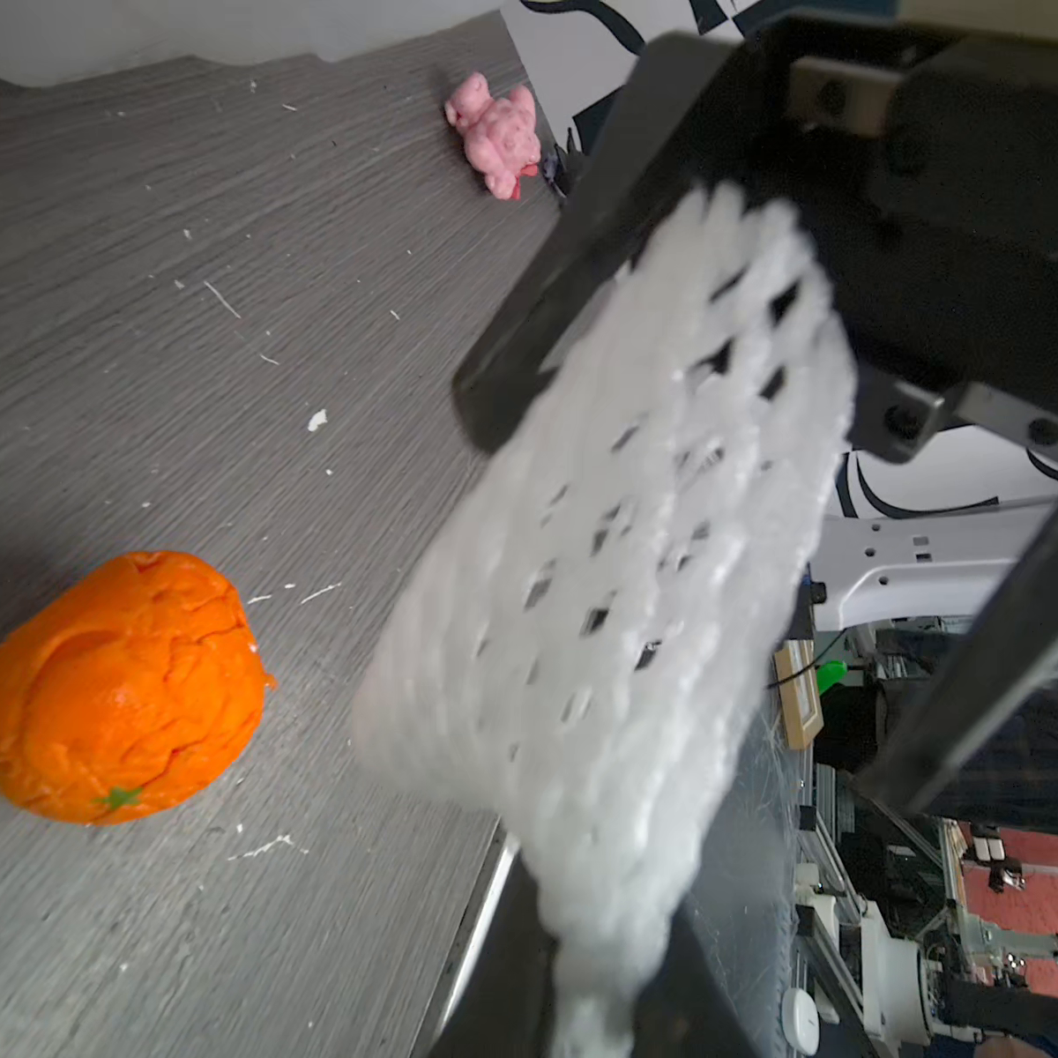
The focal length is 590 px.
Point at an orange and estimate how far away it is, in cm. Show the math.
Pixel: (118, 689)
Opposite edges: (51, 604), (195, 794)
Apparent span = √((195 − 51)² + (794 − 604)²) = 238 px
True span ≈ 5.7 cm
Distance from the camera = focal length × true span ÷ apparent span = 590 × 5.7 ÷ 238 = 14.1 cm
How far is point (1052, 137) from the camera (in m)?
0.08
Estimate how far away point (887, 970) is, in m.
0.82
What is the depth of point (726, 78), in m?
0.10
